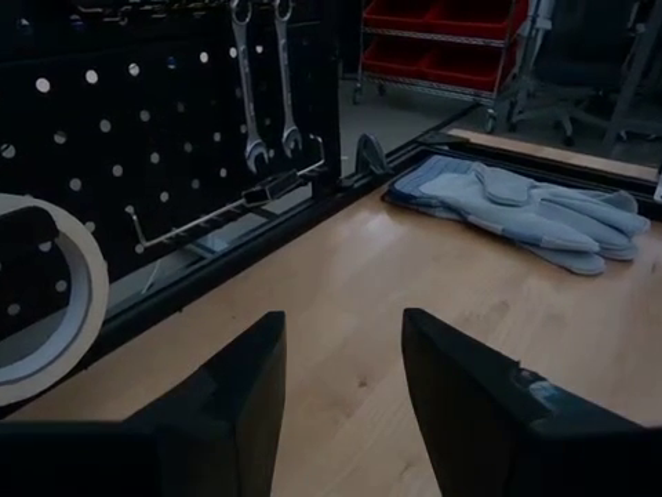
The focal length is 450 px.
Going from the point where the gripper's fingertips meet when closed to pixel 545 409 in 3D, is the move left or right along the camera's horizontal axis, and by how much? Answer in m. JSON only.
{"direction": "right", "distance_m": 0.026}

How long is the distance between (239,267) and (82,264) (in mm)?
193

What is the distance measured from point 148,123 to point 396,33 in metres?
3.46

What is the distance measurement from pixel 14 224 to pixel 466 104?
12.437 feet

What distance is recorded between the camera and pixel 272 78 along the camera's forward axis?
1.360 feet

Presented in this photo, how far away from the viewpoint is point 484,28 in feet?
9.81

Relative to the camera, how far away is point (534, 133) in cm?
319.8

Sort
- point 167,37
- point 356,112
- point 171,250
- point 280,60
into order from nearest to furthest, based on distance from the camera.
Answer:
point 167,37, point 171,250, point 280,60, point 356,112

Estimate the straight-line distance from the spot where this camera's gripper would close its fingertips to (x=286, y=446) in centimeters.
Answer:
18.7

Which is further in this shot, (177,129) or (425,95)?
(425,95)

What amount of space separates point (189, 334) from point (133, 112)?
171mm

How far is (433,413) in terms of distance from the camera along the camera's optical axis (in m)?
0.09

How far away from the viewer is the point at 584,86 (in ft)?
9.89

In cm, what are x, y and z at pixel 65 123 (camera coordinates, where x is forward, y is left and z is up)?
(27.5, 17.1, 8.0)

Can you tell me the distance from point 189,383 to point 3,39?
0.27 meters

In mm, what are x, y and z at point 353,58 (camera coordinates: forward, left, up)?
(3621, -177, 1526)

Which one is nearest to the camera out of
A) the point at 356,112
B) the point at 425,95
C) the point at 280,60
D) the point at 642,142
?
the point at 280,60

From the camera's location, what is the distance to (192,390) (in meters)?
0.07

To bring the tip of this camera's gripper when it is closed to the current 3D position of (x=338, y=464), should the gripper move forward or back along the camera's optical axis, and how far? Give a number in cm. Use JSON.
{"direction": "forward", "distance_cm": 14.8}

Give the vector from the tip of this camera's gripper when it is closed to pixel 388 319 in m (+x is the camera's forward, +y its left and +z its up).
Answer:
(0.258, -0.043, -0.038)

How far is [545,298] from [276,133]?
0.29m

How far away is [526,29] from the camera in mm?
3124

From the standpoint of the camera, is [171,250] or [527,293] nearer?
[171,250]

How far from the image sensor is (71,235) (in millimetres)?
217

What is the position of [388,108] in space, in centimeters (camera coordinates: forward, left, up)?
(364.3, -45.4, 112.7)

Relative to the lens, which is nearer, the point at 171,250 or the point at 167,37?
the point at 167,37

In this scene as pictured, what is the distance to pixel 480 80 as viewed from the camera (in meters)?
3.15
